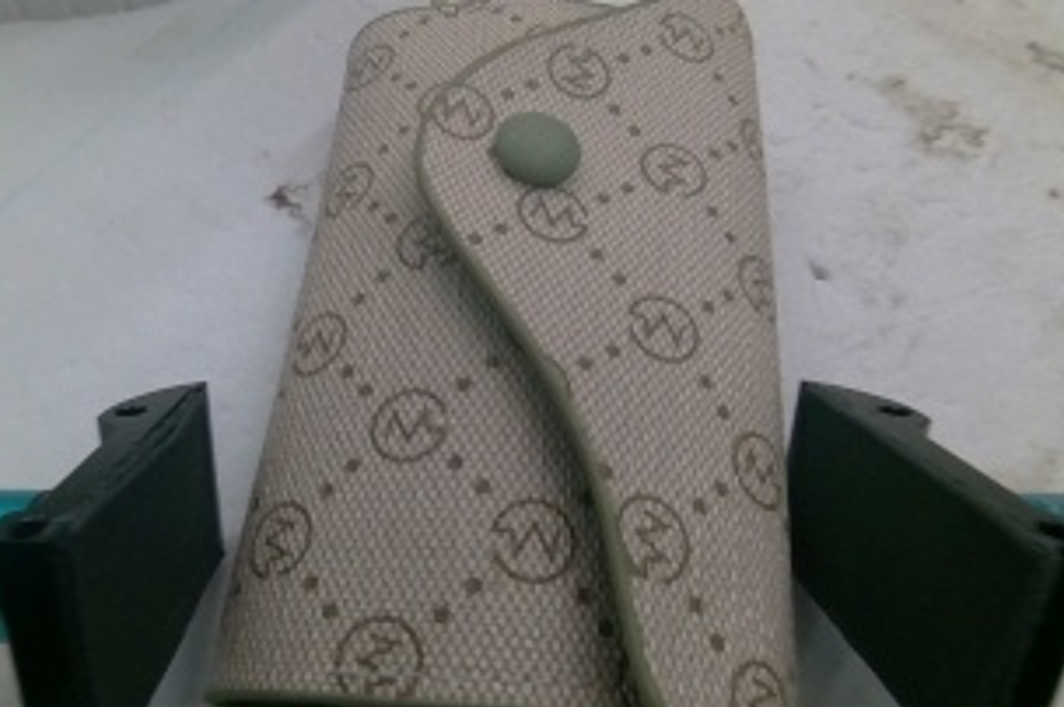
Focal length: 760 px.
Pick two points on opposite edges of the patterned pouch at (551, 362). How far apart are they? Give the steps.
Physical size ≈ 5.8 cm
Edge pixels: (297, 329), (779, 392)
Size in pixels = √((779 − 297)² + (392 − 329)²) = 486 px
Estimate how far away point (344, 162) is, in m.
0.108
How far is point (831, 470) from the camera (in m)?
0.083
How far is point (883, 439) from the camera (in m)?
0.075
